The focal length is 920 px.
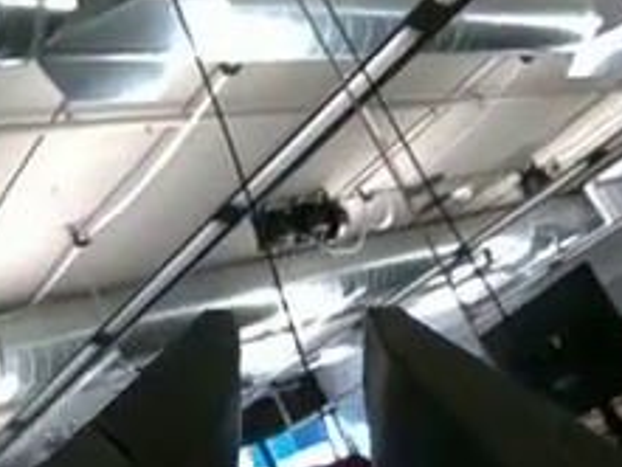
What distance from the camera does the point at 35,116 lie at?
3.300 meters

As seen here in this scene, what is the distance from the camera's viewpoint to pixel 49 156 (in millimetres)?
3549

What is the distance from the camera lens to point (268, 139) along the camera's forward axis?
4178mm

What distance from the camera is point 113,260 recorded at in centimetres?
456.2

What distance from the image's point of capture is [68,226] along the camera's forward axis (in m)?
4.069

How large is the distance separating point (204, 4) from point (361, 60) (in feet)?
2.967

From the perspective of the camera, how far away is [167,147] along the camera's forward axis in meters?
3.864

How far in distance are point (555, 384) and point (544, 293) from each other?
1.010 ft

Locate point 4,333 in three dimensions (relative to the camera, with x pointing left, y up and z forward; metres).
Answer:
(1.506, -0.488, 4.371)

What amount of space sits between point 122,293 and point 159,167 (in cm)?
111.3

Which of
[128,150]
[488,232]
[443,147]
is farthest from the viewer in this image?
[488,232]

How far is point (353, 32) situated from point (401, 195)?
1.991 metres

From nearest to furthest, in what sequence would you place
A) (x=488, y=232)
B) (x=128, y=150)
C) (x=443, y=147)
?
(x=128, y=150)
(x=443, y=147)
(x=488, y=232)

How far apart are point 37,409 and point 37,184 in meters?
1.342

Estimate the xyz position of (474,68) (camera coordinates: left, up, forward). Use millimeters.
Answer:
(-747, 769, 4293)

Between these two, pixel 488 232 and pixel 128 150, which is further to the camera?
pixel 488 232

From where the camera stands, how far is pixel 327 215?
4.887 m

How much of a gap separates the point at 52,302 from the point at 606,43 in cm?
300.7

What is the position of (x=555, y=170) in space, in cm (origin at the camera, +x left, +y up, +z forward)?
(-142.8, 38.1, 552.8)

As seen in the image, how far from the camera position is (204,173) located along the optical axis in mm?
4213

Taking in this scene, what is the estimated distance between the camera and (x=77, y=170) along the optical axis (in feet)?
12.181
